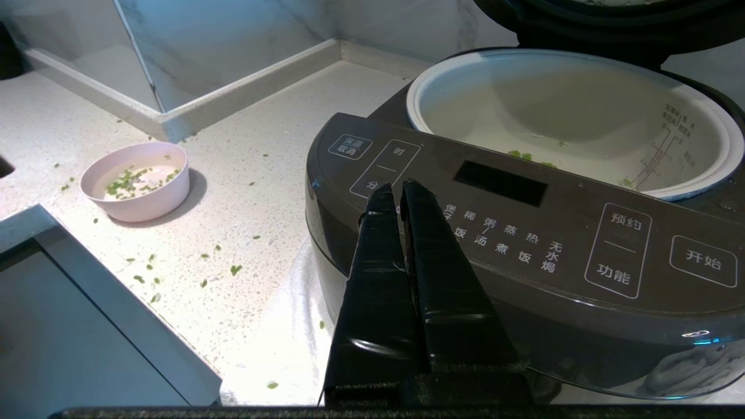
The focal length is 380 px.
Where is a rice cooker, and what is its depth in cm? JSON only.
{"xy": [573, 147], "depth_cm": 37.3}
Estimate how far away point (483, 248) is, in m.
0.147
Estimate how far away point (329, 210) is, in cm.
17.2
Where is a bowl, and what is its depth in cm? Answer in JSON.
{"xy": [135, 181], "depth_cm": 44.7}
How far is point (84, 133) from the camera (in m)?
0.524
